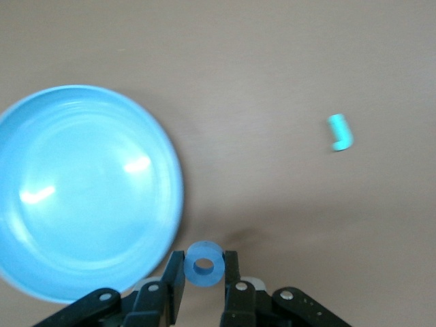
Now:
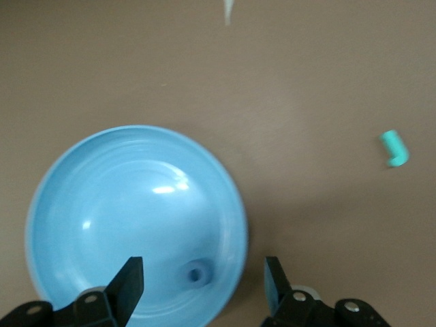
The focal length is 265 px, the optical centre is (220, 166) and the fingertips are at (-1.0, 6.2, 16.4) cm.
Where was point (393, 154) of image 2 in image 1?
[337, 138]
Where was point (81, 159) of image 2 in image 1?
[30, 116]
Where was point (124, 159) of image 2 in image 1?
[74, 120]
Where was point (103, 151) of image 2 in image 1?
[53, 109]
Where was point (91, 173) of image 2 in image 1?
[40, 131]
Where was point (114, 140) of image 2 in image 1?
[65, 99]
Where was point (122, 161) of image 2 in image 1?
[72, 122]
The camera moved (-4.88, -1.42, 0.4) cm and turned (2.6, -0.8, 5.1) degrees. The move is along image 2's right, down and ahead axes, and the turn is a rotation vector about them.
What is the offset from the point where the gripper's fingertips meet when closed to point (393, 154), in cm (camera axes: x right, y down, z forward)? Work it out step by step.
Match in image 1: (337, 138)
Lens distortion: small
Without the rotation = (337, 138) rotated by (-2.6, 0.8, -5.1) degrees = (338, 140)
Shift in x = 338 - 393 = -55 px
Pixels from centre = 338 - 220 = 118 px
Depth = (focal length * move right - pixels from centre * move ahead) / shift = (265 * (-4.88) - 118 * 0.4) / (-55) = (-1293.2 - 47.2) / (-55) = -1340.4 / (-55) = 24.4 cm
Right of the camera: about 16.2 cm
Down from the camera: about -1.1 cm
Offset = (right, down, depth) - fingertips = (16.2, -1.1, 24.4) - (-1.0, 6.2, 16.4) = (17.2, -7.3, 8.0) cm
Is that point where the fingertips would close? no
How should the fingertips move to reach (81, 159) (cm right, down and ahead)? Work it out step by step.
Match in image 1: (30, 116)
Lens distortion: small
Without the rotation = (30, 116) rotated by (-2.6, 0.8, -5.1) degrees = (34, 145)
Shift in x = 34 - 81 = -47 px
Pixels from centre = 34 - 220 = -186 px
Depth = (focal length * move right - pixels from centre * move ahead) / shift = (265 * (-4.88) - (-186) * 0.4) / (-47) = (-1293.2 - (-74.4)) / (-47) = -1218.8 / (-47) = 25.9 cm
Right of the camera = (x - centre x) * depth / focal length = (81 - 220) * 25.9 / 265 = -13.6 cm
Down from the camera = (y - centre y) * depth / focal length = (159 - 166) * 25.9 / 265 = -0.7 cm
Offset = (right, down, depth) - fingertips = (-13.6, -0.7, 25.9) - (-1.0, 6.2, 16.4) = (-12.6, -6.9, 9.5) cm
Is that point where the fingertips would close? no
